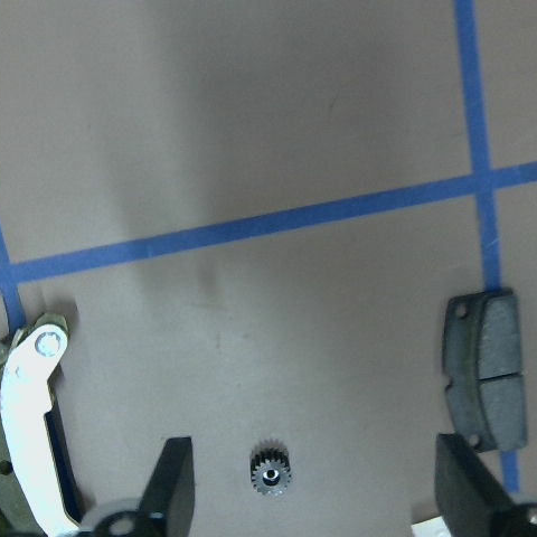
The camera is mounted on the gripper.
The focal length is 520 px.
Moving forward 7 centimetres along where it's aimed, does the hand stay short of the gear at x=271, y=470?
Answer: Yep
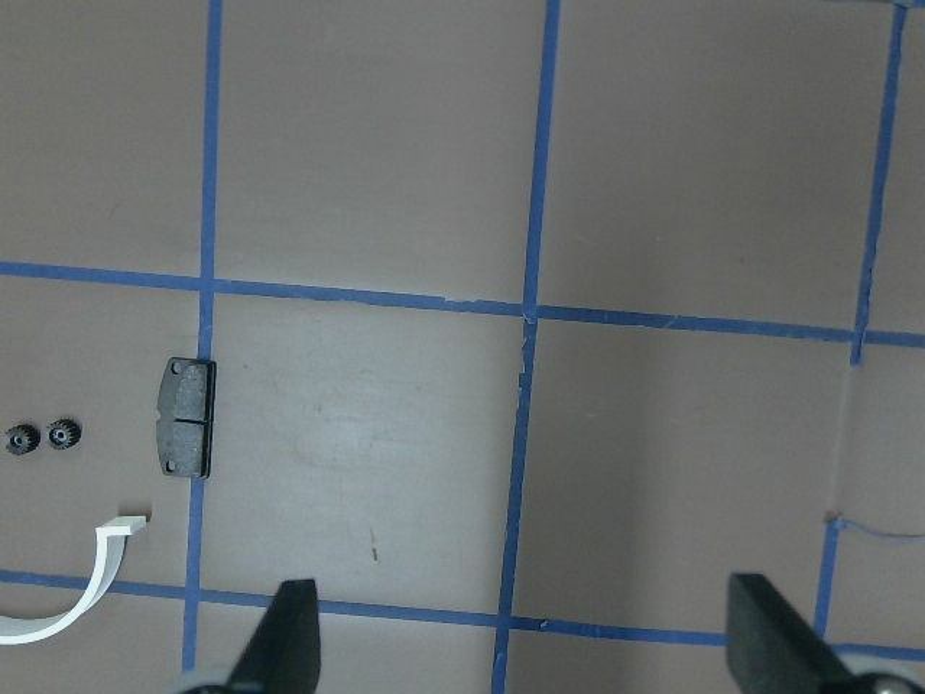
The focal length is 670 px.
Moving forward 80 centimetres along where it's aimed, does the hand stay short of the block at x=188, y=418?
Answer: Nope
